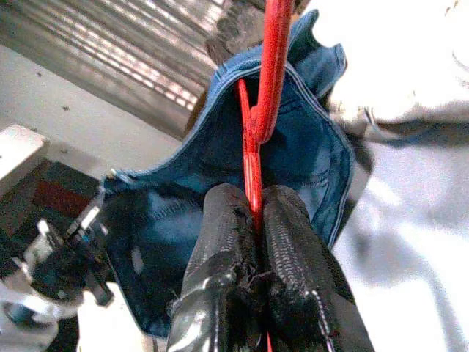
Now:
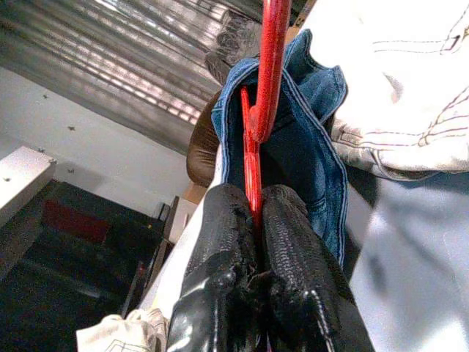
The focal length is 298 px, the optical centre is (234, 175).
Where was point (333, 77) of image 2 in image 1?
[334, 54]
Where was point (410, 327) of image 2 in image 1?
[395, 257]
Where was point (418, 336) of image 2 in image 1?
[401, 263]
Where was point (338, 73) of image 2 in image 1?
[340, 50]
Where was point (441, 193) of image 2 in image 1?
[428, 148]
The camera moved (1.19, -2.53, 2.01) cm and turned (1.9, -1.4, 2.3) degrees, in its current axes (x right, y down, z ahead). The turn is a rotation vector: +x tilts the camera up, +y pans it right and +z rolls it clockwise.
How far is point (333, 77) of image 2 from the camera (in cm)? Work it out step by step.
Match in image 1: (334, 54)
Lens distortion: small
Without the rotation = (334, 54) rotated by (-1.9, 1.4, -2.3) degrees = (336, 60)
Shift in y = 60 − 77 = -17 px
Pixels from centre = 60 − 175 = -115 px
Depth = (focal length × move down − pixels from centre × move ahead) / shift = (298 × (-2.53) − (-115) × 2.01) / (-17) = (-753.94 − (-231.15)) / (-17) = -522.79 / (-17) = 30.8 cm
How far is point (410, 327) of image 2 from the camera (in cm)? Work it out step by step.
Match in image 1: (395, 257)
Lens distortion: small
Without the rotation = (395, 257) rotated by (-1.9, 1.4, -2.3) degrees = (410, 262)
Shift in y = 262 − 327 = -65 px
Pixels from centre = 262 − 175 = 87 px
Depth = (focal length × move down − pixels from centre × move ahead) / shift = (298 × (-2.53) − 87 × 2.01) / (-65) = (-753.94 − 174.87) / (-65) = -928.81 / (-65) = 14.3 cm
